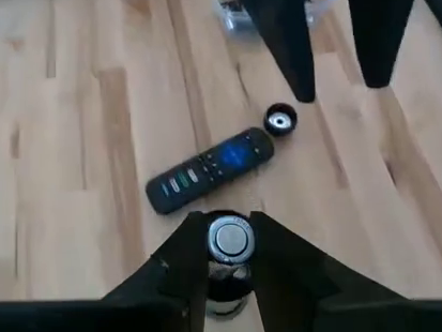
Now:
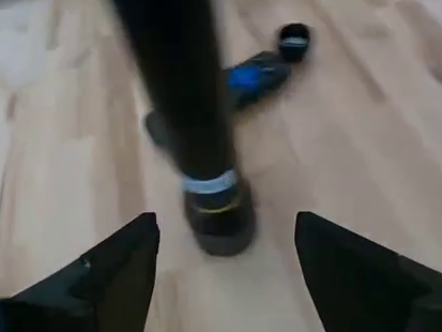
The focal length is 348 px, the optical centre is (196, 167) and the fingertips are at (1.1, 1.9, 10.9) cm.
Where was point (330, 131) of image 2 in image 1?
[299, 213]
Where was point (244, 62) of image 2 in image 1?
[236, 136]
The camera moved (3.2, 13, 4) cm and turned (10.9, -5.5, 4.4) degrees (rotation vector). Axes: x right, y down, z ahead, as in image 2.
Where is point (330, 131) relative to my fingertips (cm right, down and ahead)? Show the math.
Same point in image 1: (299, 213)
Lens distortion: small
With the camera's turn undone = (299, 213) rotated by (-10.9, 5.5, -4.4) degrees = (348, 276)
Parallax in y = 276 − 131 = 145 px
Pixels from centre = 276 − 167 = 109 px
Depth = (focal length × move down − pixels from centre × move ahead) / parallax = (348 × 13 − 109 × 4) / 145 = (4524 − 436) / 145 = 4088 / 145 = 28.2 cm
Right of the camera = (x − centre x) × depth / focal length = (330 − 196) × 28.2 / 348 = 10.9 cm
Down from the camera = (y − centre y) × depth / focal length = (131 − 167) × 28.2 / 348 = -2.9 cm
From the fingertips = (right, down, depth) − fingertips = (10.9, -2.9, 28.2) − (1.1, 1.9, 10.9) = (9.8, -4.8, 17.3) cm
Between the fingers? no
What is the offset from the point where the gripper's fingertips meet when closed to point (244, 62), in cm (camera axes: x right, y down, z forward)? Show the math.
Same point in image 1: (236, 136)
Lens distortion: small
With the camera's turn undone = (236, 136) rotated by (-10.9, 5.5, -4.4) degrees = (270, 198)
Parallax in y = 198 − 62 = 136 px
Pixels from centre = 198 − 167 = 31 px
Depth = (focal length × move down − pixels from centre × move ahead) / parallax = (348 × 13 − 31 × 4) / 136 = (4524 − 124) / 136 = 4400 / 136 = 32.4 cm
Right of the camera = (x − centre x) × depth / focal length = (244 − 196) × 32.4 / 348 = 4.5 cm
Down from the camera = (y − centre y) × depth / focal length = (62 − 167) × 32.4 / 348 = -9.8 cm
From the fingertips = (right, down, depth) − fingertips = (4.5, -9.8, 32.4) − (1.1, 1.9, 10.9) = (3.4, -11.7, 21.5) cm
Between the fingers? no
